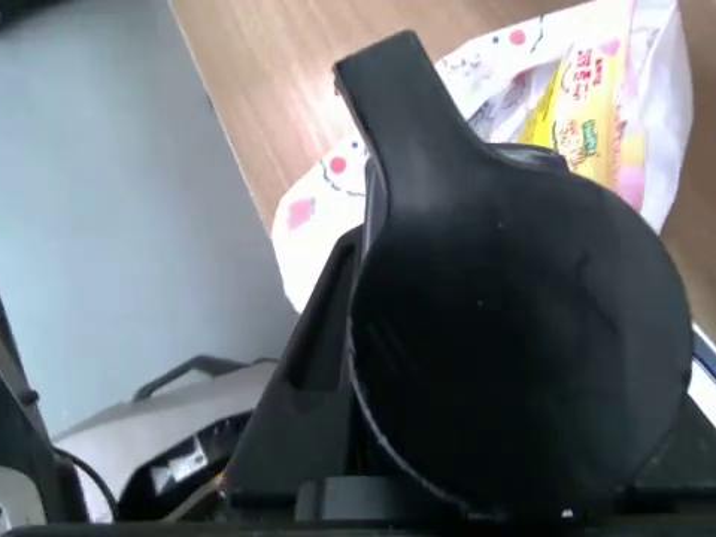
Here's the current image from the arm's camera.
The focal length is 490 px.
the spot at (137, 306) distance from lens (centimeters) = 119.1
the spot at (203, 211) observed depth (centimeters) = 128.4
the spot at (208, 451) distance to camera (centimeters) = 93.5
